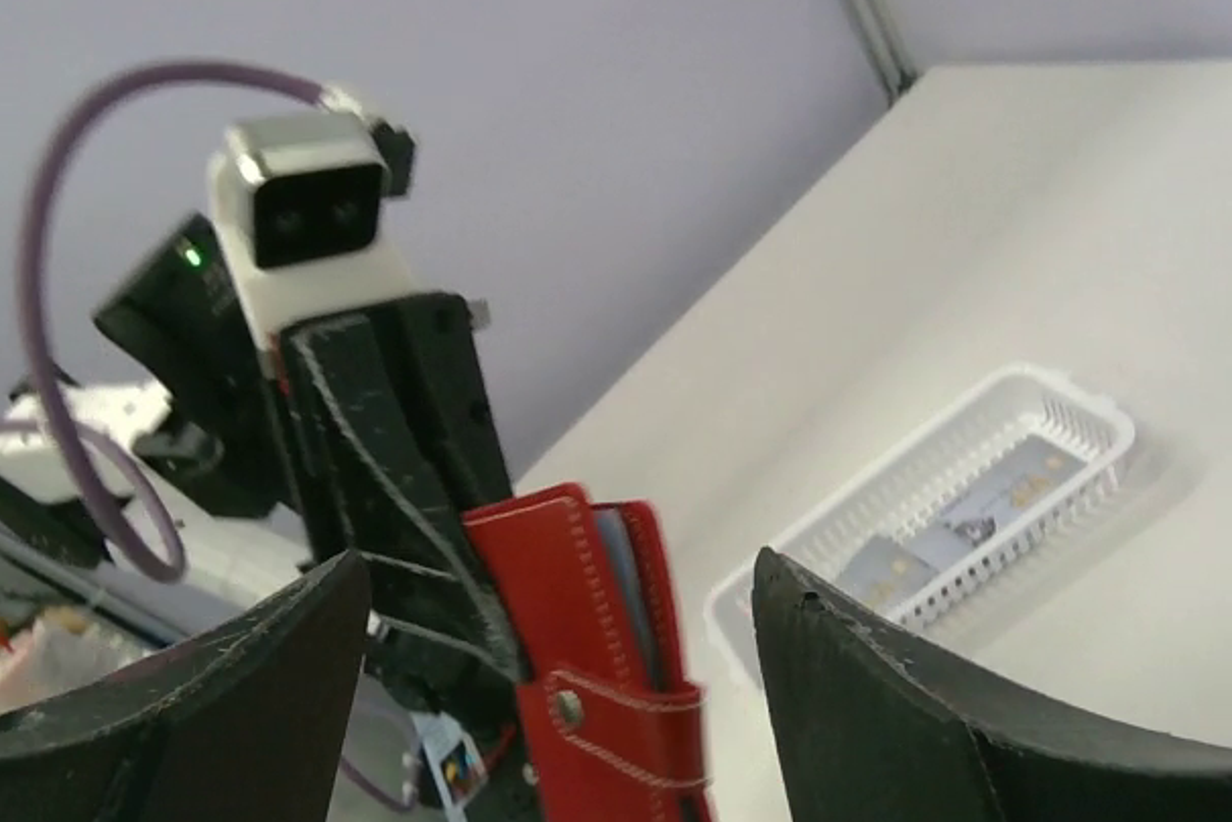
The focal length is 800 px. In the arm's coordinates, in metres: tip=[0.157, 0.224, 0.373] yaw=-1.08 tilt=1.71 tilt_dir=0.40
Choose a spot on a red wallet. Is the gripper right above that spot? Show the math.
Red wallet: at (610, 709)
Where the gripper would land: (670, 671)
Offset right in the image ≈ -0.017 m
Offset up in the image ≈ -0.001 m
Image right, in the arm's axes = (cos(yaw), sin(yaw)) = (cos(-1.08), sin(-1.08)) = (0.471, -0.882)
Image up, in the arm's axes = (-sin(yaw), cos(yaw)) = (0.882, 0.471)
Move = offset right × image right + offset up × image up = -0.017 × (0.471, -0.882) + (-0.001) × (0.882, 0.471) = (-0.009, 0.015) m
Goal = tip + move = (0.157, 0.224) + (-0.009, 0.015) = (0.148, 0.239) m
Length of the move = √((-0.009)² + 0.015²) = 0.017 m
Lined up (within 0.02 m)? 0.017 < 0.02, so yes
